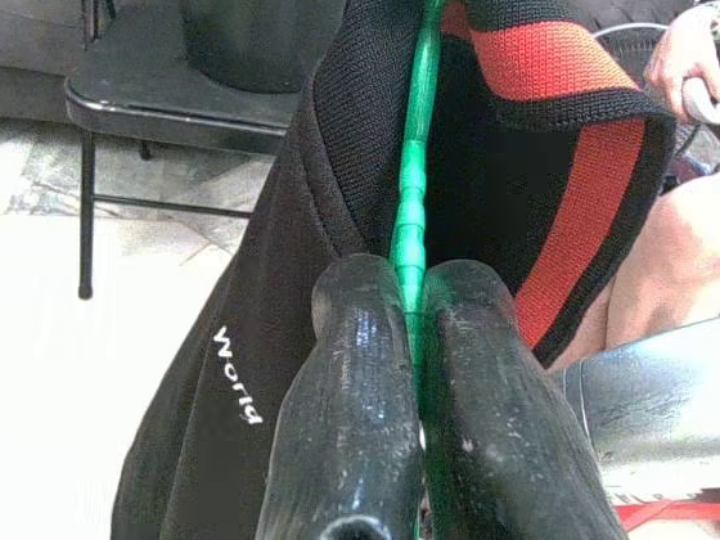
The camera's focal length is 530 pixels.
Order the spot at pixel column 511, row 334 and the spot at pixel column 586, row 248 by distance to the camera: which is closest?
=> spot at pixel column 511, row 334
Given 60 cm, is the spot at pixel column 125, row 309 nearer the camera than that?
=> No
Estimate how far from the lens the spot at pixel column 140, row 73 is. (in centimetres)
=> 72.7
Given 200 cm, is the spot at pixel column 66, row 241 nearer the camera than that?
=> Yes
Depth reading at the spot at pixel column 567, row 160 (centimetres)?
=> 11.0
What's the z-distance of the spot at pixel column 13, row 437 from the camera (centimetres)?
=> 73.7
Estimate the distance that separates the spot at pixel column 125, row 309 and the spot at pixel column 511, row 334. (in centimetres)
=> 92.8
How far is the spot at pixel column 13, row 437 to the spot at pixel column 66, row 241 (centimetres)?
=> 36.6
